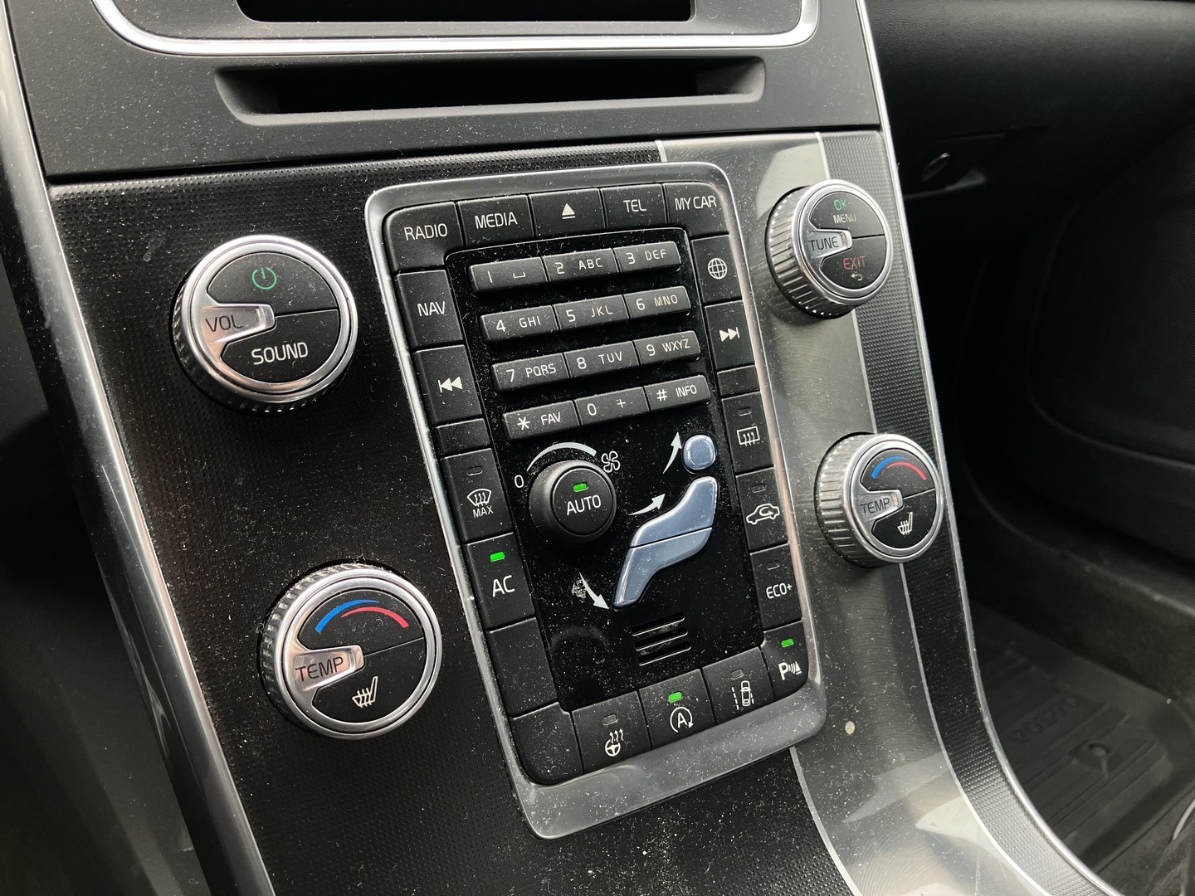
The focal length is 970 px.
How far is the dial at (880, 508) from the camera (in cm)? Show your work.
Edge pixels: (879, 434), (879, 565)
Actual size ≈ 4.2 cm
Apparent size = 565 − 434 = 131 px
Depth = focal length × actual size ÷ apparent size = 970 × 4.2 ÷ 131 = 31.1 cm
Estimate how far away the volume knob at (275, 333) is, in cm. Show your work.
Edge pixels: (172, 323), (357, 323)
Actual size ≈ 4.4 cm
Apparent size = 357 − 172 = 185 px
Depth = focal length × actual size ÷ apparent size = 970 × 4.4 ÷ 185 = 23.1 cm
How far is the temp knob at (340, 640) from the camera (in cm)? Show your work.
Edge pixels: (259, 648), (442, 649)
Actual size ≈ 4.4 cm
Apparent size = √((442 − 259)² + (649 − 648)²) = 183 px
Depth = focal length × actual size ÷ apparent size = 970 × 4.4 ÷ 183 = 23.3 cm
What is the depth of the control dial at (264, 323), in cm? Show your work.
Edge pixels: (171, 323), (357, 323)
Actual size ≈ 4.4 cm
Apparent size = 357 − 171 = 186 px
Depth = focal length × actual size ÷ apparent size = 970 × 4.4 ÷ 186 = 22.9 cm
